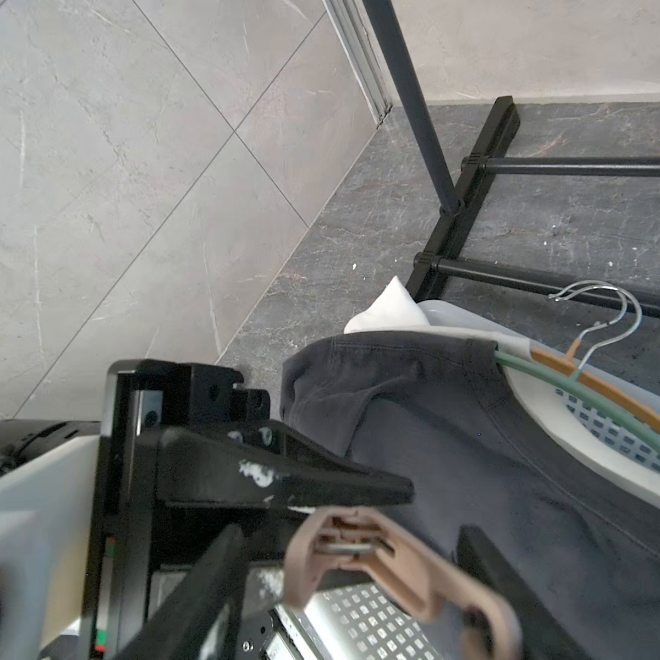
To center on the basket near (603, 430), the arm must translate right.
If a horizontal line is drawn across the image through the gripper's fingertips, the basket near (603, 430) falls above it.
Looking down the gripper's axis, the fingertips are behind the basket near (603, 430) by 5in.
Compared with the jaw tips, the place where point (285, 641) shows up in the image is lower.
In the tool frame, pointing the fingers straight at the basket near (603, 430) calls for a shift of 6in to the right and 3in down.
